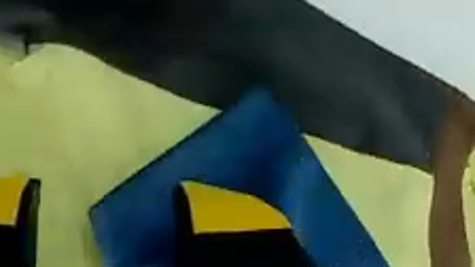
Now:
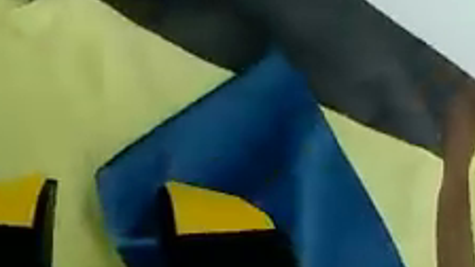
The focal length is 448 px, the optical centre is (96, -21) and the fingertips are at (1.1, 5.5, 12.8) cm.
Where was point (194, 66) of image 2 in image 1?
[180, 107]
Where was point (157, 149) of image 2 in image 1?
[148, 185]
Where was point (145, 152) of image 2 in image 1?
[136, 189]
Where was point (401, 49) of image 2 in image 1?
[387, 72]
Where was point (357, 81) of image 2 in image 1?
[342, 107]
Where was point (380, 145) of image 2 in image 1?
[367, 167]
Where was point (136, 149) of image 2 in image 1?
[127, 187]
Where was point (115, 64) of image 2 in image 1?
[104, 111]
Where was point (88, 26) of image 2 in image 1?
[78, 78]
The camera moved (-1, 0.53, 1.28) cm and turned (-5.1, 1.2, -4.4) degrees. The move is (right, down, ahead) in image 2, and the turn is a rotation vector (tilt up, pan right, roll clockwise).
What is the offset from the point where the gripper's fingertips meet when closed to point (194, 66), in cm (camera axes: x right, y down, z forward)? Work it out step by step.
Same point in image 1: (180, 107)
Lens distortion: small
Without the rotation = (180, 107) rotated by (5.1, -1.2, 4.4) degrees = (160, 70)
Disparity in x = 160 - 194 = -34 px
Pixels from centre = 160 - 96 = 64 px
Depth = (focal length × move right - pixels from centre × move ahead) / disparity = (448 × (-1) - 64 × 1.28) / (-34) = (-448 - 81.92) / (-34) = -529.92 / (-34) = 15.6 cm
Right of the camera = (x - centre x) × depth / focal length = (194 - 96) × 15.6 / 448 = 3.4 cm
Down from the camera = (y - centre y) × depth / focal length = (66 - (-21)) × 15.6 / 448 = 3.0 cm
Offset = (right, down, depth) - fingertips = (3.4, 3.0, 15.6) - (1.1, 5.5, 12.8) = (2.3, -2.5, 2.8) cm
Between the fingers? no
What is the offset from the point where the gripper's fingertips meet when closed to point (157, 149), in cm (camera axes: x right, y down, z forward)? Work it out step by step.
Same point in image 1: (148, 185)
Lens distortion: large, but it mostly cancels out here
Without the rotation = (148, 185) rotated by (5.1, -1.2, 4.4) degrees = (123, 141)
Disparity in x = 123 - 157 = -34 px
Pixels from centre = 123 - 96 = 27 px
Depth = (focal length × move right - pixels from centre × move ahead) / disparity = (448 × (-1) - 27 × 1.28) / (-34) = (-448 - 34.56) / (-34) = -482.56 / (-34) = 14.2 cm
Right of the camera ≈ 2.0 cm
Down from the camera ≈ 5.7 cm
Offset = (right, down, depth) - fingertips = (2.0, 5.7, 14.2) - (1.1, 5.5, 12.8) = (0.9, 0.2, 1.4) cm
Between the fingers? maybe
